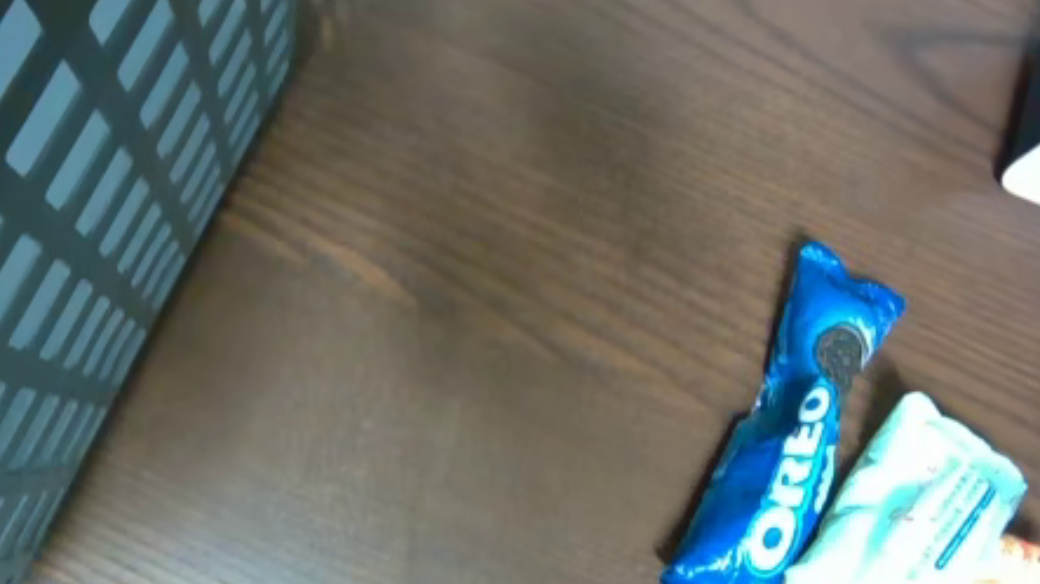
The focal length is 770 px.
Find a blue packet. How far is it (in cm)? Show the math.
Pixel: (764, 500)
Endpoints: (738, 422), (835, 463)
Size in pixels = sqrt((835 - 738)**2 + (463 - 422)**2) = 105 px
Actual size ~ 4.8 cm
Distance from the camera = focal length * actual size / size in pixels = 770 * 4.8 / 105 = 35.2 cm
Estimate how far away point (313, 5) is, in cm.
40.7
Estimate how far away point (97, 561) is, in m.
0.35
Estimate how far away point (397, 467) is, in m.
0.37
